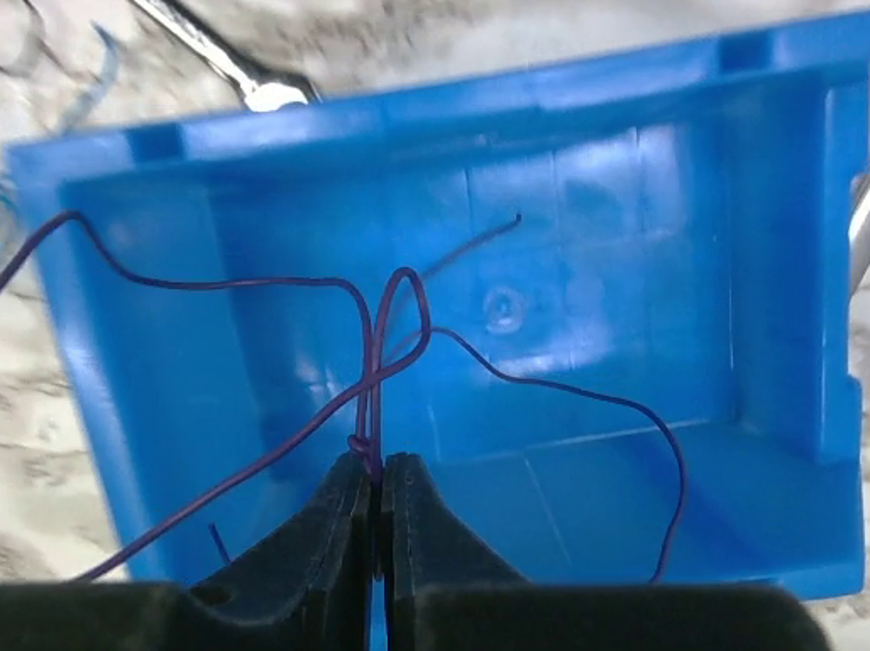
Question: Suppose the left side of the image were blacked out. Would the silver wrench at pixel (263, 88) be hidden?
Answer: Yes

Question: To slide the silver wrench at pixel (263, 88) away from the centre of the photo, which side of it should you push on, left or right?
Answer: Right

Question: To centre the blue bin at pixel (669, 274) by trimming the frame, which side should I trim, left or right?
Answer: Left

